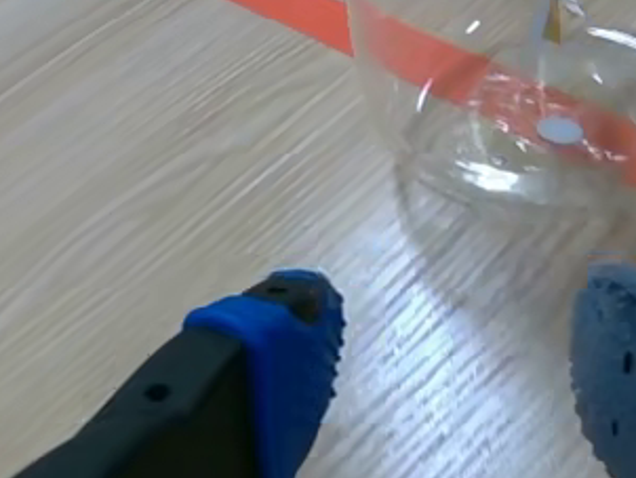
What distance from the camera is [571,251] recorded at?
18.8 cm

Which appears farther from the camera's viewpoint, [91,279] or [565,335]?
[91,279]

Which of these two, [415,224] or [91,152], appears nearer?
[415,224]

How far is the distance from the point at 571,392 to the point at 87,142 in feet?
0.57

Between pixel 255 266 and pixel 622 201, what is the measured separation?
92mm

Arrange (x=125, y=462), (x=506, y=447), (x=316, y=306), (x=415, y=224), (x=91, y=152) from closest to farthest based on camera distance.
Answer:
1. (x=125, y=462)
2. (x=316, y=306)
3. (x=506, y=447)
4. (x=415, y=224)
5. (x=91, y=152)

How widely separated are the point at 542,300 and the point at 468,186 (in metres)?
0.03

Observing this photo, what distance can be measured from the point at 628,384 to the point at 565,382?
42 mm

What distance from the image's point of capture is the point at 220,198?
235 millimetres

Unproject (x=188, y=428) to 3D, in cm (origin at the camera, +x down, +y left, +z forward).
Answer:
(2.3, 1.6, 10.2)

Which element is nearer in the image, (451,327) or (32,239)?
(451,327)

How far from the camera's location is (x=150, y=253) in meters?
0.23

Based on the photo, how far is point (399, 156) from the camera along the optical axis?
0.715 ft

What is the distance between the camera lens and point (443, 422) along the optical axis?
169mm

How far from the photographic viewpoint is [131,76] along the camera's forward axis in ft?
0.95

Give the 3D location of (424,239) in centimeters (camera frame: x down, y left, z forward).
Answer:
(0.0, -2.7, 20.4)

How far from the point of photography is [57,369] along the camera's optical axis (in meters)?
0.21

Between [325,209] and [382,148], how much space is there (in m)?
0.03

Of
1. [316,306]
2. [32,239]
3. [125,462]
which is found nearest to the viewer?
[125,462]

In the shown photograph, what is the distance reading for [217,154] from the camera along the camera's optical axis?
0.25 metres

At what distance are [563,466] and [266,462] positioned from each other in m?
0.06

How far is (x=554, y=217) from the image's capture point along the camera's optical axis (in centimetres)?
19.5

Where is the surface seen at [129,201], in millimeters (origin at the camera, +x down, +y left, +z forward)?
(-11, 54, 245)
